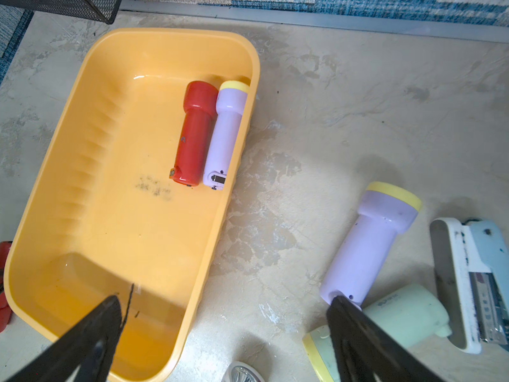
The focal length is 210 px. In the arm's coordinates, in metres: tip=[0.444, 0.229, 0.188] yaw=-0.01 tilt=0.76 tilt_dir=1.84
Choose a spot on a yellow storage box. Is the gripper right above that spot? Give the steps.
Yellow storage box: pixel (122, 198)
Spot straight below the gripper: (263, 273)
Error right in the image ≈ -0.208 m
Error up in the image ≈ 0.093 m
Image right, in the arm's axes = (cos(yaw), sin(yaw)) = (cos(-0.01), sin(-0.01)) = (1.000, -0.010)
Image up, in the arm's axes = (-sin(yaw), cos(yaw)) = (0.010, 1.000)
Move = error right × image right + error up × image up = -0.208 × (1.000, -0.010) + 0.093 × (0.010, 1.000) = (-0.207, 0.095) m
Goal = tip + move = (0.444, 0.229) + (-0.207, 0.095) = (0.237, 0.324) m
Length of the move = √((-0.207)² + 0.095²) = 0.228 m
Lined up (within 0.02 m)? 0.228 ≥ 0.02, so no
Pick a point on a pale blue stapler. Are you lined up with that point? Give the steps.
Pale blue stapler: pixel (479, 287)
Spot straight below the gripper: (263, 273)
Error right in the image ≈ 0.186 m
Error up in the image ≈ -0.003 m
Image right, in the arm's axes = (cos(yaw), sin(yaw)) = (cos(-0.01), sin(-0.01)) = (1.000, -0.010)
Image up, in the arm's axes = (-sin(yaw), cos(yaw)) = (0.010, 1.000)
Move = error right × image right + error up × image up = 0.186 × (1.000, -0.010) + (-0.003) × (0.010, 1.000) = (0.186, -0.005) m
Goal = tip + move = (0.444, 0.229) + (0.186, -0.005) = (0.630, 0.224) m
Length of the move = √(0.186² + (-0.005)²) = 0.186 m
Lined up (within 0.02 m)? 0.186 ≥ 0.02, so no
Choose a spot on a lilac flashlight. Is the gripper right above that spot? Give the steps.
Lilac flashlight: pixel (370, 244)
Spot straight below the gripper: (263, 273)
Error right in the image ≈ 0.104 m
Error up in the image ≈ 0.030 m
Image right, in the arm's axes = (cos(yaw), sin(yaw)) = (cos(-0.01), sin(-0.01)) = (1.000, -0.010)
Image up, in the arm's axes = (-sin(yaw), cos(yaw)) = (0.010, 1.000)
Move = error right × image right + error up × image up = 0.104 × (1.000, -0.010) + 0.030 × (0.010, 1.000) = (0.104, 0.029) m
Goal = tip + move = (0.444, 0.229) + (0.104, 0.029) = (0.548, 0.258) m
Length of the move = √(0.104² + 0.029²) = 0.108 m
Lined up (within 0.02 m)? 0.108 ≥ 0.02, so no
